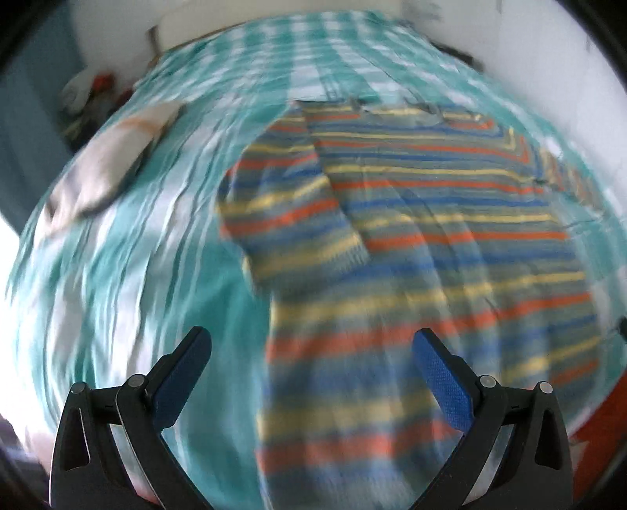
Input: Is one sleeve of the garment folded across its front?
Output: yes
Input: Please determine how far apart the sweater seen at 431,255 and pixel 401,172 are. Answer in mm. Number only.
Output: 119
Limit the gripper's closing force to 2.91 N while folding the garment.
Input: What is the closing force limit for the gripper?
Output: 2.91 N
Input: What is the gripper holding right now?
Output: nothing
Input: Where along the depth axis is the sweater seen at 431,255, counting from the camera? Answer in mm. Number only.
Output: 190
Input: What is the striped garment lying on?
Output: a bed
